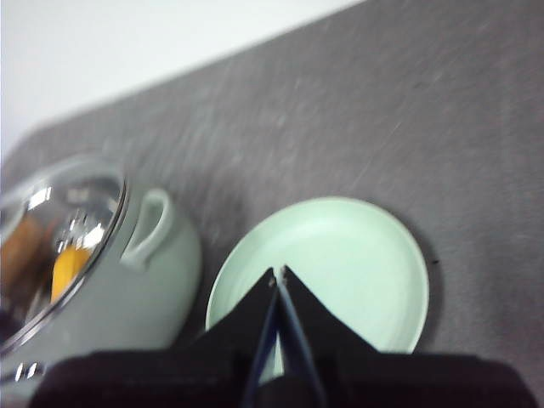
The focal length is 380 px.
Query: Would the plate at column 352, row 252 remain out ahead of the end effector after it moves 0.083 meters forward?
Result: Yes.
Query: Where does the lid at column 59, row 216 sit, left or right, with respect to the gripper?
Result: Left.
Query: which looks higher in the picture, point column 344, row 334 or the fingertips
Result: The fingertips.
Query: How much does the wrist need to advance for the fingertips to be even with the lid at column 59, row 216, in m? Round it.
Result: 0.31 meters.
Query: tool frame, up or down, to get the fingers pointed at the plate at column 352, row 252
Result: Down.
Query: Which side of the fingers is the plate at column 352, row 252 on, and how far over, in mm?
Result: 69 millimeters to the right.
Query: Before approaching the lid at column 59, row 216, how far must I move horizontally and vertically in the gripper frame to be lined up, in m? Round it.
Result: 0.26 meters to the left, 0.11 meters down.
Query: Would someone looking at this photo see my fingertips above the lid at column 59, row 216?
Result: No.
